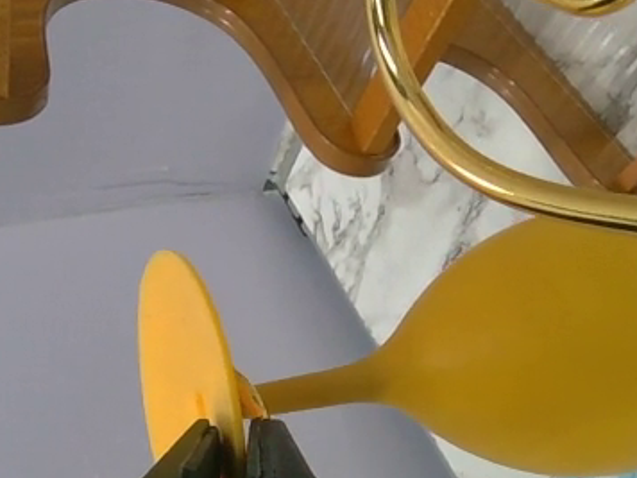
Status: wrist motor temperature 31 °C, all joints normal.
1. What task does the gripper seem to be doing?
Handling a yellow object
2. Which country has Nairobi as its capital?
Nairobi is the capital of Kenya.
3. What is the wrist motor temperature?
31 °C
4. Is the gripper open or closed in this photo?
It is closed on a yellow object.
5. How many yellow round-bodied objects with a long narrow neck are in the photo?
There is one.
